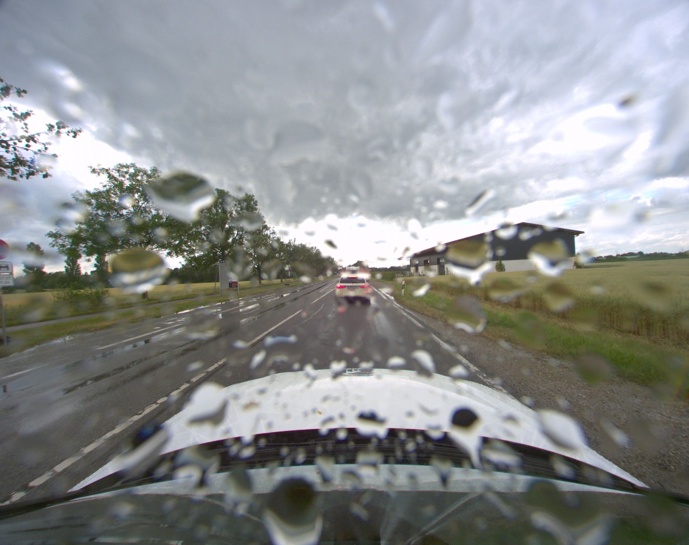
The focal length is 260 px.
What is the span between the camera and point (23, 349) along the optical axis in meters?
6.96

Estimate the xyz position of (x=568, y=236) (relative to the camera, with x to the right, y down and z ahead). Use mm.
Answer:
(45187, -6876, 53047)

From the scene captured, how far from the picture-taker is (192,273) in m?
31.5

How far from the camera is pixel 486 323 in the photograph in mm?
7081

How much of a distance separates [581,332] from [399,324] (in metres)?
4.37

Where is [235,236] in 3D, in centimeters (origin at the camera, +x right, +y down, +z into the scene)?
(-1576, -467, 3581)

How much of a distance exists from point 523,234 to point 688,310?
56495mm

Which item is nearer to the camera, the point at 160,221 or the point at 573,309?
the point at 573,309

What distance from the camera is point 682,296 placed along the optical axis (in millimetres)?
6486

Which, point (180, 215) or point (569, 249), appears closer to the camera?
point (180, 215)

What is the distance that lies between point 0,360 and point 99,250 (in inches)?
702

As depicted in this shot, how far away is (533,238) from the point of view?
53280 millimetres

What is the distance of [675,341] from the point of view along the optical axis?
18.4 feet

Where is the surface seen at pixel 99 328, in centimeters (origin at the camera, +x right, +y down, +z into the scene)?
(-916, 208, 944)

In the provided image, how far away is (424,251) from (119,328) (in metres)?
72.1

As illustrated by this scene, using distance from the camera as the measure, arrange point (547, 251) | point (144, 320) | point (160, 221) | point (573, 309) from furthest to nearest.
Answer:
point (547, 251), point (160, 221), point (144, 320), point (573, 309)

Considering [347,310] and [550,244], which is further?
[550,244]

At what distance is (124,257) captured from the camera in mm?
23352

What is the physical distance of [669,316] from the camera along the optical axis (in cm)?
599

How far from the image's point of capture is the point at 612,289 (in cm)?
867

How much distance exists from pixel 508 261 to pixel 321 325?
2240 inches

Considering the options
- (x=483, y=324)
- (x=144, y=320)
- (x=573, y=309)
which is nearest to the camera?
(x=483, y=324)

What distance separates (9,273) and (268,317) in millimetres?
7019
